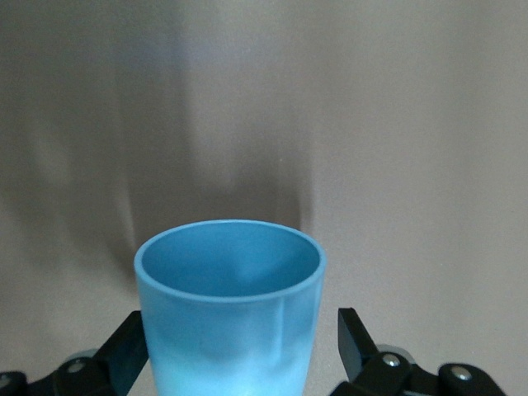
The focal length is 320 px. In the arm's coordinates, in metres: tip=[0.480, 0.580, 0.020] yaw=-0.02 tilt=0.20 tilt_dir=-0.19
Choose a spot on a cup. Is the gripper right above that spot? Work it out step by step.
Cup: pixel (232, 331)
Where the gripper would land: (245, 315)
Gap right in the picture ≈ -0.011 m
Gap up in the picture ≈ 0.025 m, ignoring height (the point only appears below the landing spot because of the viewpoint)
Picture right, in the arm's axes = (cos(yaw), sin(yaw)) = (cos(-0.02), sin(-0.02)) = (1.000, -0.020)
Picture up, in the arm's axes = (-sin(yaw), cos(yaw)) = (0.020, 1.000)
Move = gap right * picture right + gap up * picture up = -0.011 * (1.000, -0.020) + 0.025 * (0.020, 1.000) = (-0.010, 0.025) m
New position = tip + move = (0.480, 0.580) + (-0.010, 0.025) = (0.470, 0.605) m
Length of the move = sqrt((-0.010)^2 + 0.025^2) = 0.027 m
Lined up (within 0.02 m)? 0.027 >= 0.02, so no
